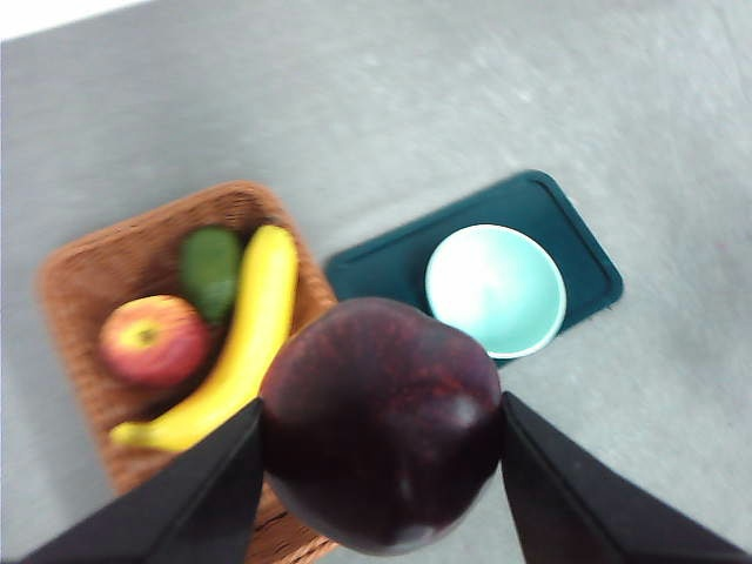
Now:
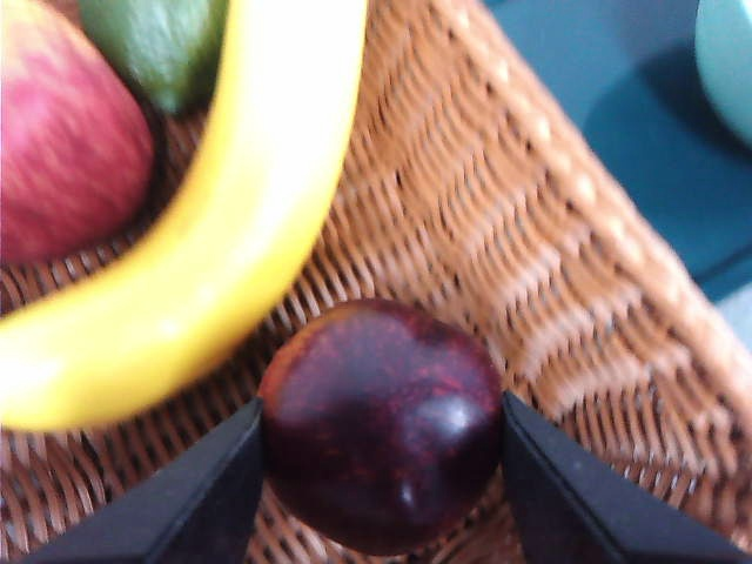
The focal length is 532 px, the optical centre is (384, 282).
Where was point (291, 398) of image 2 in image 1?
moved
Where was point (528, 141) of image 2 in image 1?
hidden
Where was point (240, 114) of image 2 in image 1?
[244, 339]
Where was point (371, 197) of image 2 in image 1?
hidden
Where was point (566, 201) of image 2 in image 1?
hidden
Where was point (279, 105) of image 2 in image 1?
[258, 337]
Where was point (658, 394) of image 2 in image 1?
hidden
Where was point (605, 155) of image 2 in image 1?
hidden
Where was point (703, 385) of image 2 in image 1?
hidden
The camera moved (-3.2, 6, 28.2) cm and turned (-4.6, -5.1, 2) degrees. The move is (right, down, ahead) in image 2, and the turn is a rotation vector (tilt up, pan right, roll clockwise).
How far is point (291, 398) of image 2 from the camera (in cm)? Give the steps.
Same point in image 1: it moved, so can't triangulate
Depth ≈ 10.7 cm
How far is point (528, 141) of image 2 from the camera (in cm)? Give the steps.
Same point in image 1: hidden, so can't triangulate
Depth ≈ 14.4 cm
